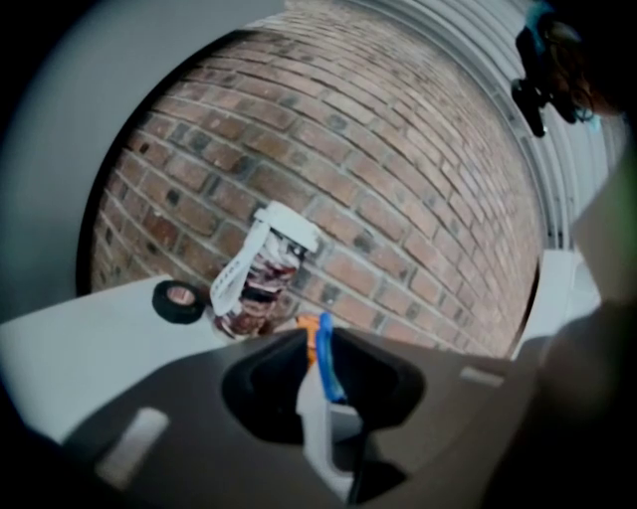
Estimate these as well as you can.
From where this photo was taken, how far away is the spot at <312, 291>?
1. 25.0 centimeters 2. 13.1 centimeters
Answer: 1
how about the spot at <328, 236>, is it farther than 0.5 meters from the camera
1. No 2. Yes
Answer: 1
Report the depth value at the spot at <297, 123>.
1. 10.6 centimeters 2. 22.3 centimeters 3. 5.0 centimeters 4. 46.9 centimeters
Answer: 2
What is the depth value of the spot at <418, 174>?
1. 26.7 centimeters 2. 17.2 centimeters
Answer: 1
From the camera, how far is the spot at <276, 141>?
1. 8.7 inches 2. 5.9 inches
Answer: 1
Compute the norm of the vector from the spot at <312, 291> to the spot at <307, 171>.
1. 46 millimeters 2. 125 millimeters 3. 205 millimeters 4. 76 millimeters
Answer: 3
